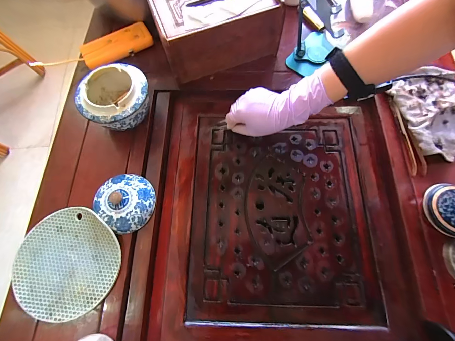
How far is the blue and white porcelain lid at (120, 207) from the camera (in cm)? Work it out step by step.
Endpoints: (92, 204), (155, 204)
Real size ≈ 10.1 cm
Apparent size = 155 - 92 = 63 px
Focal length ≈ 240 px
Distance = focal length · real size / apparent size = 240 · 10.1 / 63 = 38.5 cm
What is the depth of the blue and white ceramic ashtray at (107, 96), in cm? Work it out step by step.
Endpoints: (74, 97), (149, 97)
Real size ≈ 13.2 cm
Apparent size = 149 - 74 = 75 px
Distance = focal length · real size / apparent size = 240 · 13.2 / 75 = 42.2 cm
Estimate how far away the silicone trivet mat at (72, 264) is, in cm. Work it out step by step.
Endpoints: (66, 207), (66, 322)
Real size ≈ 17.5 cm
Apparent size = 322 - 207 = 115 px
Distance = focal length · real size / apparent size = 240 · 17.5 / 115 = 36.5 cm
